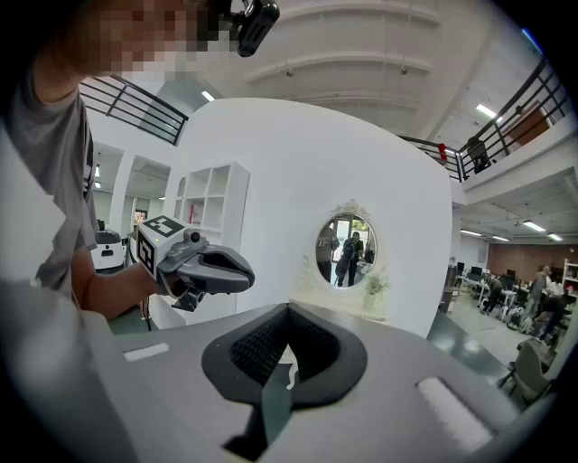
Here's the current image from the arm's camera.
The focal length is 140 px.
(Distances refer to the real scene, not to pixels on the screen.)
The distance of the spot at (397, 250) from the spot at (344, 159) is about 836 mm.
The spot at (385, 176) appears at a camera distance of 909 mm.
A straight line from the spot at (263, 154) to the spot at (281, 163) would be 259 mm long.
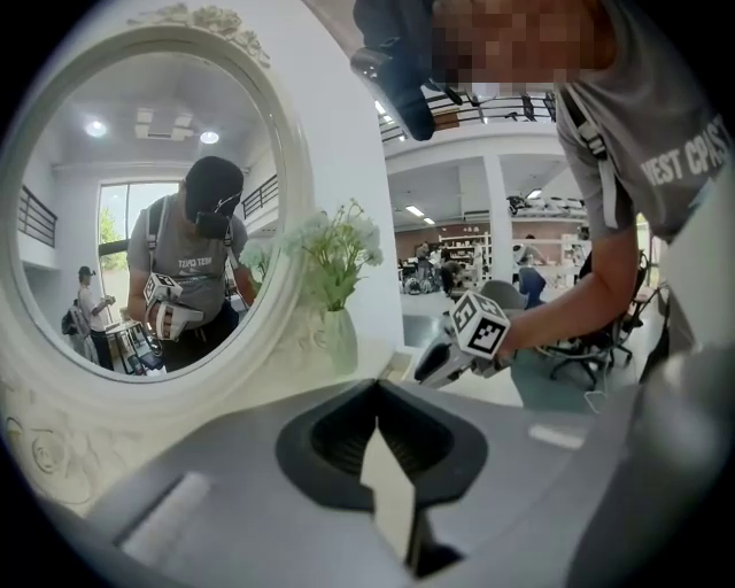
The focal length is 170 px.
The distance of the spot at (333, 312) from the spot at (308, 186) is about 252 mm.
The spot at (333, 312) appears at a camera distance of 304 mm.
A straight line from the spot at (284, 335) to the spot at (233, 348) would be 86 mm long.
